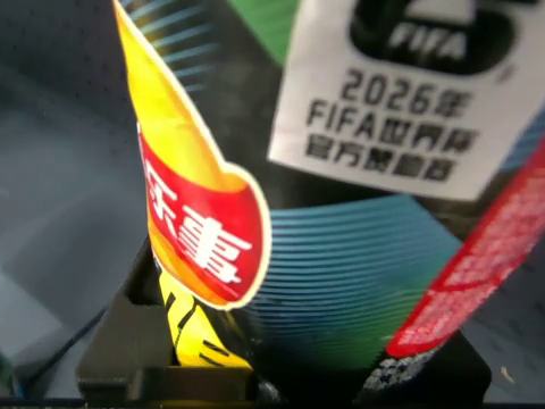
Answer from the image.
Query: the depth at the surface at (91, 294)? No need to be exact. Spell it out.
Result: thirty centimetres
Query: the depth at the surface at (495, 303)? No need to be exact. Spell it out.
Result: twenty-six centimetres
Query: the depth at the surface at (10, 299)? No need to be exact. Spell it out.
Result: twenty-eight centimetres
